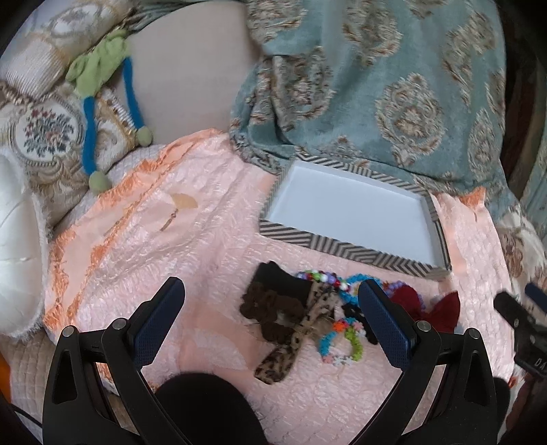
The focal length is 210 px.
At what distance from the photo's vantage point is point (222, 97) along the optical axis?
0.522 metres

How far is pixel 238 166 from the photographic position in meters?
0.468

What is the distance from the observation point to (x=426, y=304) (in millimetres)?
239

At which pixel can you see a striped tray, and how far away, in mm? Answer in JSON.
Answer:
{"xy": [345, 247], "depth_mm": 281}

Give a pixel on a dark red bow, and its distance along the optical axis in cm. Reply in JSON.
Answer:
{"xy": [441, 307], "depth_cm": 18.2}

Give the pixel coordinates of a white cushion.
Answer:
[16, 247]

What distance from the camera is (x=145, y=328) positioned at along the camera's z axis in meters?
0.064

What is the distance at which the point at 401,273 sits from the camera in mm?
281

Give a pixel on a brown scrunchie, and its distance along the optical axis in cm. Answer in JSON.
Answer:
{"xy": [273, 304], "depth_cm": 21.5}

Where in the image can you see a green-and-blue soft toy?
[99,68]

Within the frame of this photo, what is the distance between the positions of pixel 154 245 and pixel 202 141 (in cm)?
34.3

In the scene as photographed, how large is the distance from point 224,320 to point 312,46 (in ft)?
1.973

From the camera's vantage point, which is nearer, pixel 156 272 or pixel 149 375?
pixel 149 375

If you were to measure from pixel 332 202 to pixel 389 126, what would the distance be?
0.893 ft

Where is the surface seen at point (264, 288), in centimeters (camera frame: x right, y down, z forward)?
(-0.7, 7.2, 23.0)

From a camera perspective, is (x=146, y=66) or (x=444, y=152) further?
(x=146, y=66)

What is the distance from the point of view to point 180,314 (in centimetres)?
22.3

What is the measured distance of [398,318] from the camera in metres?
0.069

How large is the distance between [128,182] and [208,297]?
0.347 m

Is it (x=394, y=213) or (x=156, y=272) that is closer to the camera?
(x=156, y=272)

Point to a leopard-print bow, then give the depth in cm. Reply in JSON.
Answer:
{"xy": [301, 328], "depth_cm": 20.3}

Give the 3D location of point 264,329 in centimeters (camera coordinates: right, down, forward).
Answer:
(-0.7, 11.5, 21.0)

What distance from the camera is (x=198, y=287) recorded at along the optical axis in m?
0.249
